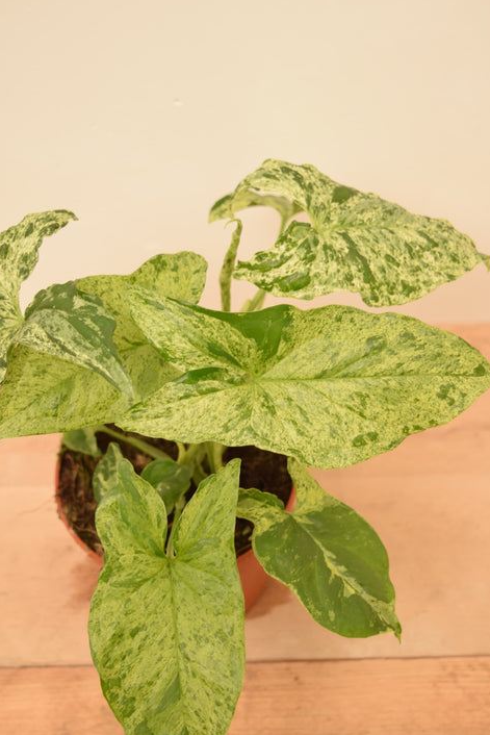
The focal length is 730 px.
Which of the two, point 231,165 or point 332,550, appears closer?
point 332,550

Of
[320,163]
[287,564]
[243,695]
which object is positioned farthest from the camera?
[320,163]

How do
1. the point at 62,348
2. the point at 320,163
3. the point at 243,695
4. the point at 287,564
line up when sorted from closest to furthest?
the point at 62,348 → the point at 287,564 → the point at 243,695 → the point at 320,163

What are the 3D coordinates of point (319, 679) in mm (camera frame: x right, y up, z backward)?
(73, -304, -702)

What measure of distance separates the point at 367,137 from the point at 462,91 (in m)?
0.11

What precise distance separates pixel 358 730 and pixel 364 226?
47cm

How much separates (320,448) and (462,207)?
526 millimetres

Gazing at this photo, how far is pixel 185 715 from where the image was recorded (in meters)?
0.45

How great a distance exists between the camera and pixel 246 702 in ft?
2.27

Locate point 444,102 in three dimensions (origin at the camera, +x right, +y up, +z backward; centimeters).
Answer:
(21, 28, -78)

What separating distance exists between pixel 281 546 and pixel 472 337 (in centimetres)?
49

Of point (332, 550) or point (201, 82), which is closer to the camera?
point (332, 550)

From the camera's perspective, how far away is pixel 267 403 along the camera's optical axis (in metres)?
0.45

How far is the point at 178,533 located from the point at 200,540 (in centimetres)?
2

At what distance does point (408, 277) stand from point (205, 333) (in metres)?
0.14

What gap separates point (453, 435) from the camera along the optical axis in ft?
2.79

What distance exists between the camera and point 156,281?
54 cm

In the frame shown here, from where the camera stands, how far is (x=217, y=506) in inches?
18.6

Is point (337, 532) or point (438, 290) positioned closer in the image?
point (337, 532)

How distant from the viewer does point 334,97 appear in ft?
2.54

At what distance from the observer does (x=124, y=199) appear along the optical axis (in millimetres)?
860

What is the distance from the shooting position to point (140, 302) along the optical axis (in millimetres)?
444

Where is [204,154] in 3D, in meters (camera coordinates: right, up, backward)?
(-0.05, 0.24, -0.82)
